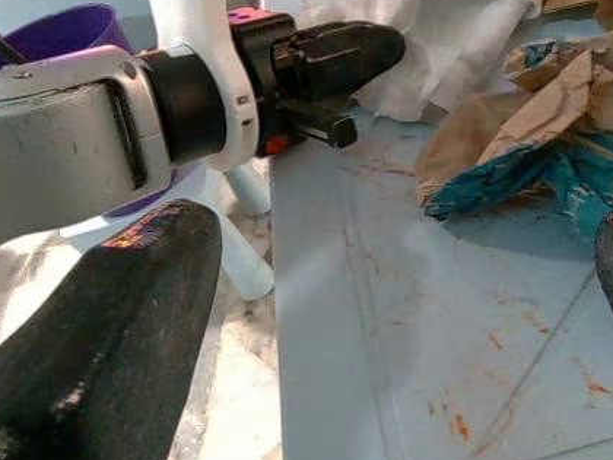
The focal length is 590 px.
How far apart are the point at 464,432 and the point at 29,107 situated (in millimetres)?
169

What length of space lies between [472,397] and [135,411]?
0.117m

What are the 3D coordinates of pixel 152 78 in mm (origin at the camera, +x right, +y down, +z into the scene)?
(-58, -58, 230)

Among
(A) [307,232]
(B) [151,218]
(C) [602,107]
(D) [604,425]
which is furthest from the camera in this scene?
(A) [307,232]

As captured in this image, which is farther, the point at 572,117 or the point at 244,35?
the point at 244,35

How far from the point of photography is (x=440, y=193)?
19.4 cm

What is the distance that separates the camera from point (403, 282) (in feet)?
0.651

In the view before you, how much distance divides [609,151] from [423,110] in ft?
0.324

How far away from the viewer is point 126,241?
82 millimetres

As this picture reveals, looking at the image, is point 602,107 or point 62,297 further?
point 602,107

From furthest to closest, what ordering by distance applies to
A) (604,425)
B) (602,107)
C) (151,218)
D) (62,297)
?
(602,107) > (604,425) > (151,218) > (62,297)

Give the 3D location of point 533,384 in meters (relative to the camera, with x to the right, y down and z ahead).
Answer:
(0.062, 0.042, 0.159)

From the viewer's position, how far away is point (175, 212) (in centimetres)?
9.5

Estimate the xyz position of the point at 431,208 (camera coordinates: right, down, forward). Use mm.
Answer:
(44, -8, 204)

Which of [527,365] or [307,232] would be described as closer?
[527,365]

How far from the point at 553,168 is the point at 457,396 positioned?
0.076m

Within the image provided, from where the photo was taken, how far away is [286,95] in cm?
26.2

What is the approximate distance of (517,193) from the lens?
20.0 centimetres

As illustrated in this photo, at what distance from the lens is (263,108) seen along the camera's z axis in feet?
0.829

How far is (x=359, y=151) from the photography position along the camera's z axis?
254mm

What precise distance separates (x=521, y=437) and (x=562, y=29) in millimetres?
198

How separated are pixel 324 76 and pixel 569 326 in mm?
148

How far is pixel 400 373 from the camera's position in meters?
0.176
